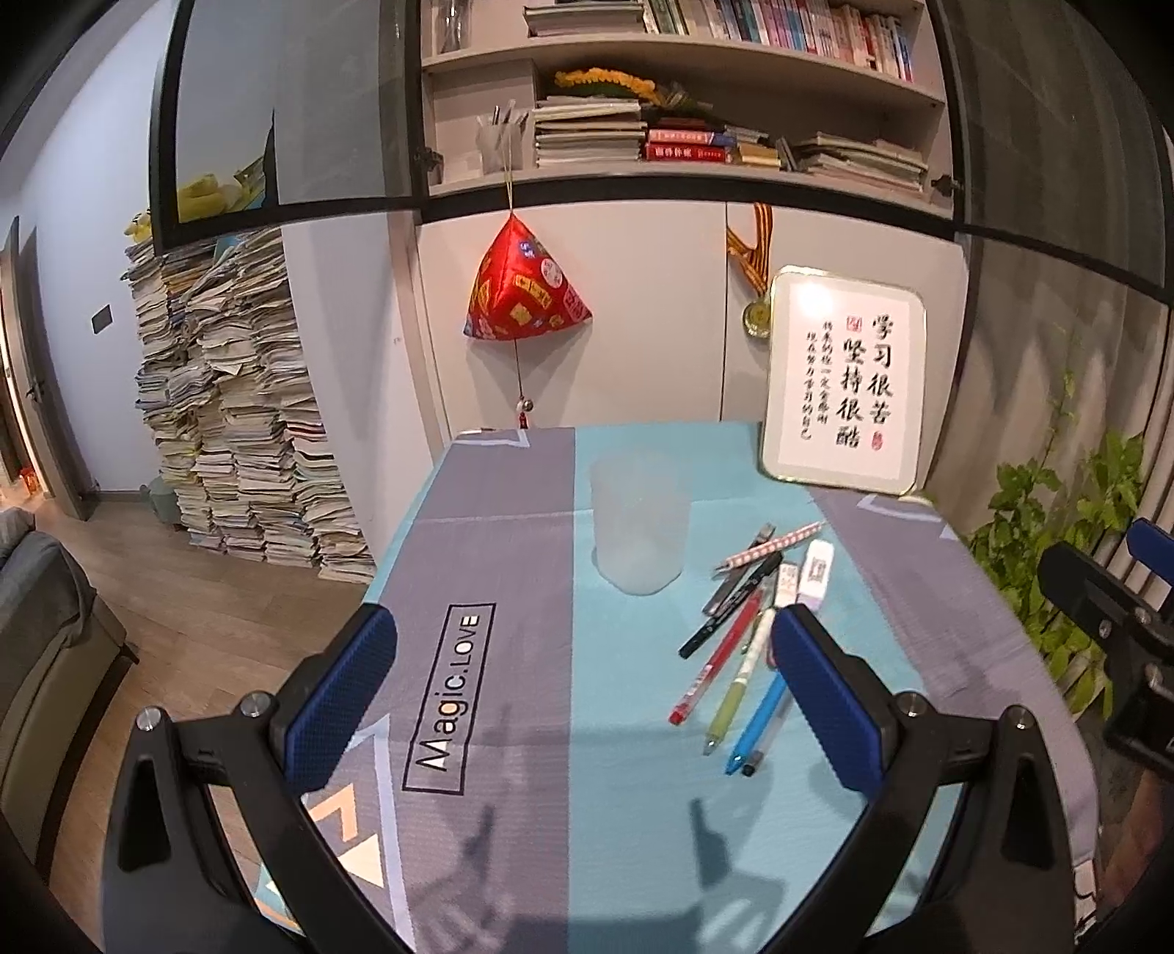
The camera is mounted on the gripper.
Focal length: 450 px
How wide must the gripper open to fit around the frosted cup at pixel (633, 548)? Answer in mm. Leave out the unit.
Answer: 71
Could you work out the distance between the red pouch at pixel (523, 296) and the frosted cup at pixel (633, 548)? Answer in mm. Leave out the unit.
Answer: 414
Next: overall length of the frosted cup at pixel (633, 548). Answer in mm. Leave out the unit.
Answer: 113
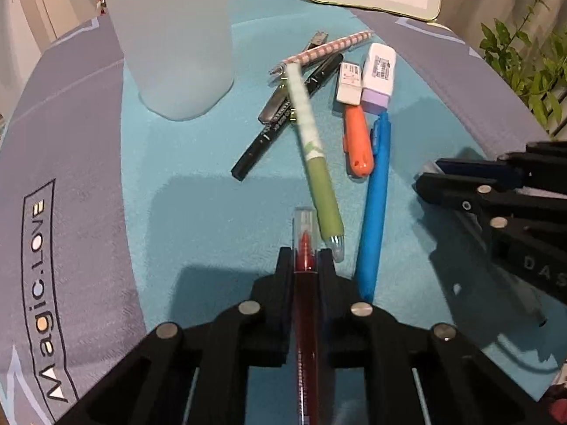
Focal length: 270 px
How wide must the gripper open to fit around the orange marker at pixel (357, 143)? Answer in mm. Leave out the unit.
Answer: 16
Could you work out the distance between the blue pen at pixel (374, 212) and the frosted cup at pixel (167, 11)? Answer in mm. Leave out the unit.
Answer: 148
